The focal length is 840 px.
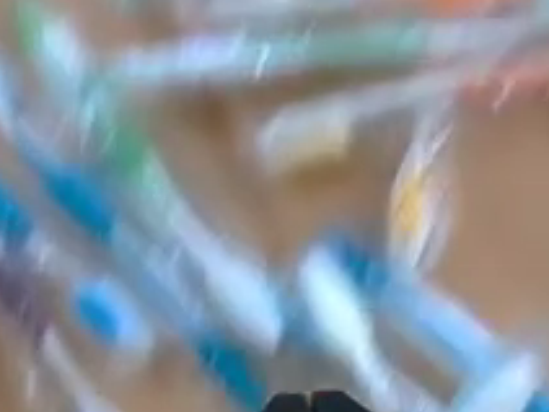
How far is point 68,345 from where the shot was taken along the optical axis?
0.274m

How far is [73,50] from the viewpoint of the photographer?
0.315m

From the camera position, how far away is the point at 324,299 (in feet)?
0.805

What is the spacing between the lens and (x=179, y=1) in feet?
1.014

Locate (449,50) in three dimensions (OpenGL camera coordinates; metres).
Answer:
(0.055, 0.048, -0.272)

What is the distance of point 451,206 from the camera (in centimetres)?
26.3

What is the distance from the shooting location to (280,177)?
0.278m

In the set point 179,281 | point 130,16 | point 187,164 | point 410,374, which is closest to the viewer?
point 410,374

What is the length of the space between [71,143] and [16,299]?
58 millimetres

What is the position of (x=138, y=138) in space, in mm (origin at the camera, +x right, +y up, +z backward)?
(-48, 23, -295)

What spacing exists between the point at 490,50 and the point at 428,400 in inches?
4.31

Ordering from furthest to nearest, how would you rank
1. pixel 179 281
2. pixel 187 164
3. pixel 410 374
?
1. pixel 187 164
2. pixel 179 281
3. pixel 410 374

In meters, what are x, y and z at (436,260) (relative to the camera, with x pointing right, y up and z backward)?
(0.049, -0.017, -0.258)

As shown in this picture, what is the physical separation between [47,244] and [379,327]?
11.7cm

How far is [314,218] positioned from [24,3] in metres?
0.151

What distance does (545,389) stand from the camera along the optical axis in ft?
0.775

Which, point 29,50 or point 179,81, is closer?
point 179,81

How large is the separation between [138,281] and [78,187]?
0.041 meters

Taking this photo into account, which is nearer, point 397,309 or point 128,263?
point 397,309

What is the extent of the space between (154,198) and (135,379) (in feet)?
0.198

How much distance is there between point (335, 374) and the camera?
0.244 meters

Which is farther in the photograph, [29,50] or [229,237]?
[29,50]

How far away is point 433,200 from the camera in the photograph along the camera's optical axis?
0.264 meters
